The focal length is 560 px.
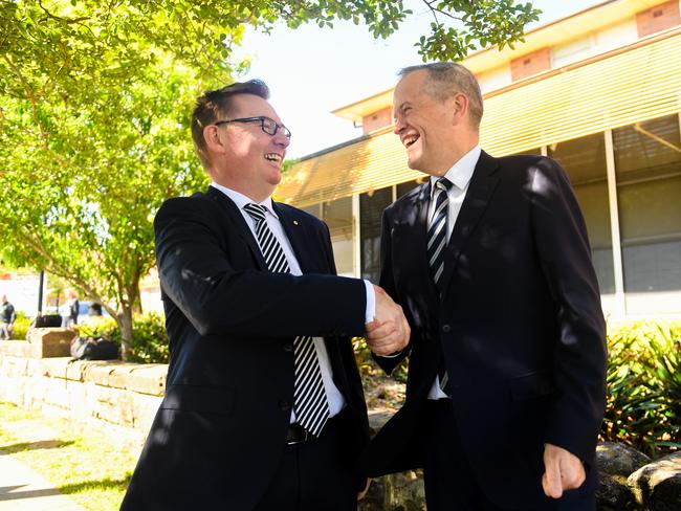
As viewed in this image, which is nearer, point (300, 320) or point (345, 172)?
point (300, 320)

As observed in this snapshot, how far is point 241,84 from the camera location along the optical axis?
2.46 m

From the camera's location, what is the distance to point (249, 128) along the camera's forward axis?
2393 mm

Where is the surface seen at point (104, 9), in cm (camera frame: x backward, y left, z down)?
(-497, 212, -220)

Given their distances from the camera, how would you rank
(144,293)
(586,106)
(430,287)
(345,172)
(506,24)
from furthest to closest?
(144,293)
(345,172)
(586,106)
(506,24)
(430,287)

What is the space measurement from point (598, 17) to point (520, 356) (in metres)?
19.6

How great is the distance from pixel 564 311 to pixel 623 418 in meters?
3.01

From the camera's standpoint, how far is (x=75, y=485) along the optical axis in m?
5.30

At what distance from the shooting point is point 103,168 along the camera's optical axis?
8.26 metres

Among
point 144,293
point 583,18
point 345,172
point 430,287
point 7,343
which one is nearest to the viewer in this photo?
point 430,287

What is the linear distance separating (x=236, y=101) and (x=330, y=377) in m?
1.25

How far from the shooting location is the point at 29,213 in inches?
372

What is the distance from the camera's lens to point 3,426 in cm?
815

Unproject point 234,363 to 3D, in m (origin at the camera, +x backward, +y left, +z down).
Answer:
(-1.90, 0.36, 0.37)

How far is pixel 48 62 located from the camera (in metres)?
5.02

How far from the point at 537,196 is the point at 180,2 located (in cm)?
399

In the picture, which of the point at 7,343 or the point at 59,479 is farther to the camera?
the point at 7,343

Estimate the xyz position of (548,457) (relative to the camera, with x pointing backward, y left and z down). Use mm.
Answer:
(-1645, -616, 598)

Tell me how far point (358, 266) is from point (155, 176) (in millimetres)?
7648

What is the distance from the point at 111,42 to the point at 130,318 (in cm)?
633

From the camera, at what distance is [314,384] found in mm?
2105

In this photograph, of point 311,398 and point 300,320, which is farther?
point 311,398

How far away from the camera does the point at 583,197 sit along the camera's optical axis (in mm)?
12195
